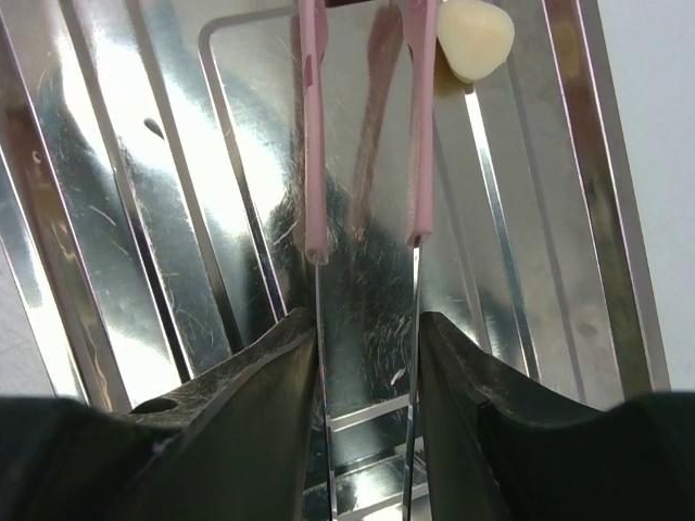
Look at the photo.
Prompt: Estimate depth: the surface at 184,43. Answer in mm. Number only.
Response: 189

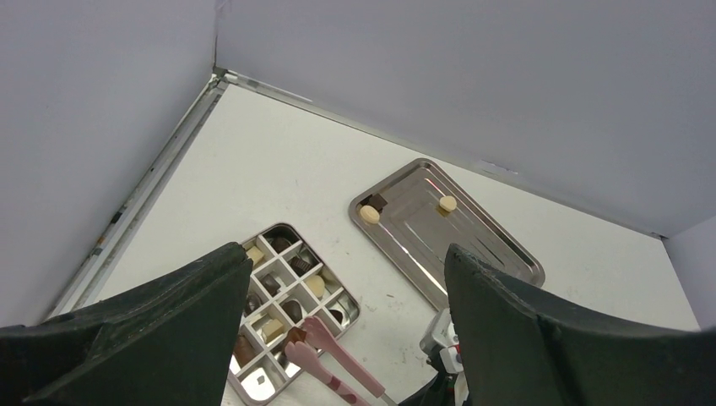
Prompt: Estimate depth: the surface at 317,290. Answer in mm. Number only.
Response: 525

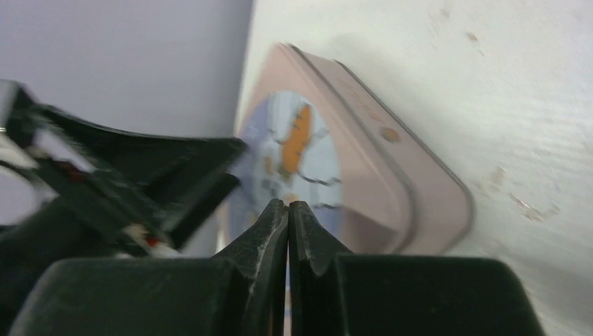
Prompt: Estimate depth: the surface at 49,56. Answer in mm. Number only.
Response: 347

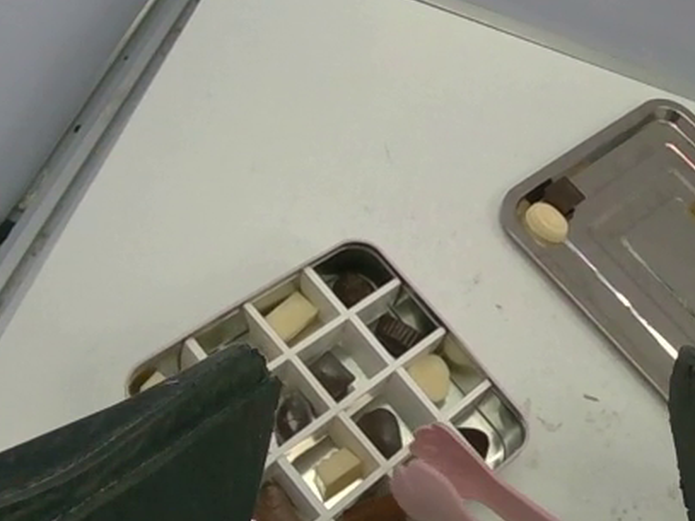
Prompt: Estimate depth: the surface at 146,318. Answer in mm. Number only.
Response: 526

